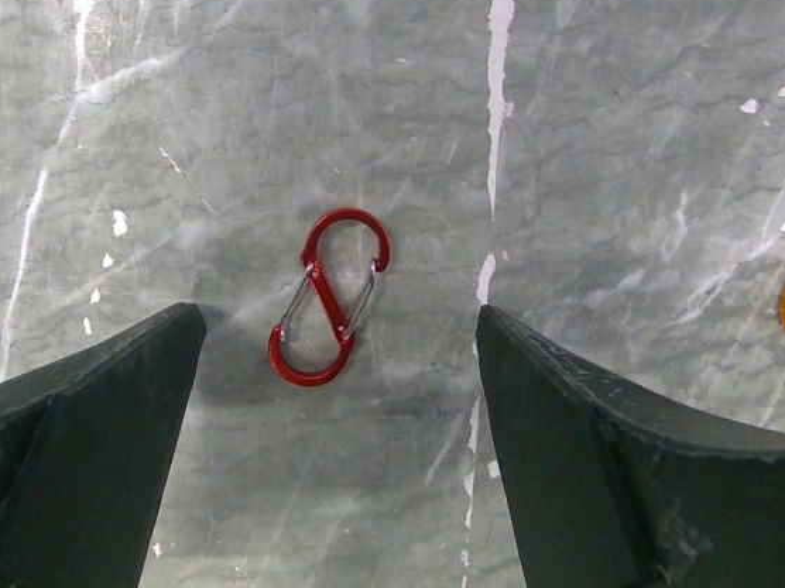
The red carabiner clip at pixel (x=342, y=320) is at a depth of 15.3cm.
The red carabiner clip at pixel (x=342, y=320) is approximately 1.8cm in width.
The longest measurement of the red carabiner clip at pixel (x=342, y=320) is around 5.2cm.
